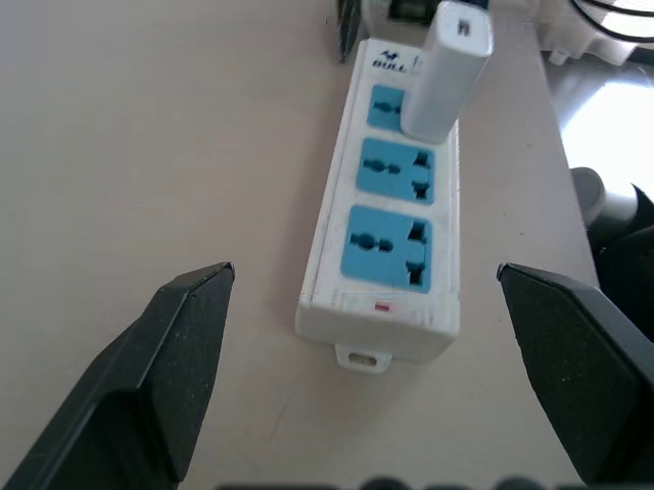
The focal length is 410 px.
- the charger at 448,72 distance from lens (centimeters): 15.1
- viewer distance to point 536,284 (centimeters): 8.4
- distance from camera to point 283,237 (centimeters): 18.9
- point 555,134 depth estimate (centimeters): 25.1
- estimated depth of point 368,460 (centimeters): 14.3
